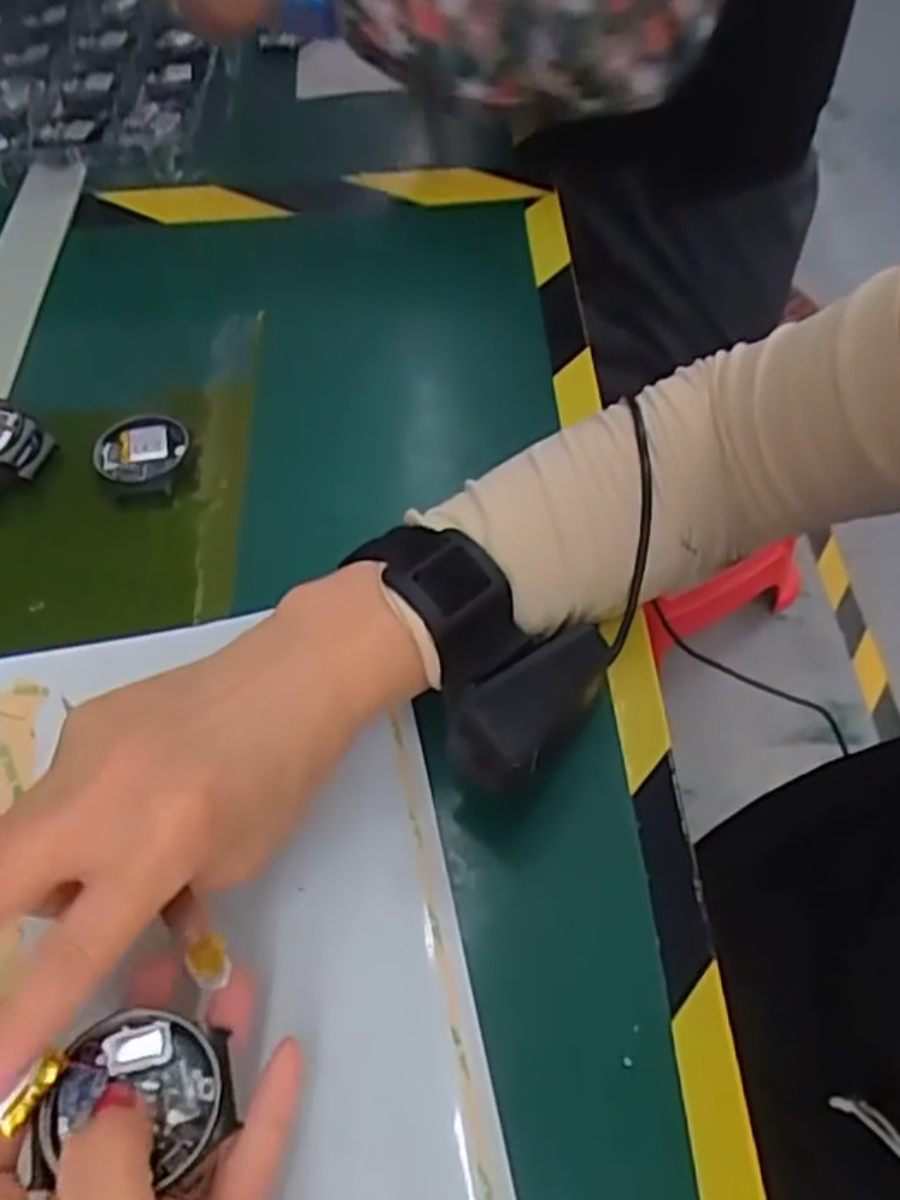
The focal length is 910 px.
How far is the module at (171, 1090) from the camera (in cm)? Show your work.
Endpoints: (27, 1123), (240, 1122)
Actual size ≈ 5.7 cm
Apparent size = sqrt((240 - 27)^2 + (1123 - 1122)^2) = 213 px
Depth = focal length * actual size / apparent size = 910 * 5.7 / 213 = 24.4 cm
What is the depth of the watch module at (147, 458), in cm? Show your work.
Endpoints: (92, 451), (189, 451)
Actual size ≈ 4.6 cm
Apparent size = 189 - 92 = 97 px
Depth = focal length * actual size / apparent size = 910 * 4.6 / 97 = 43.2 cm
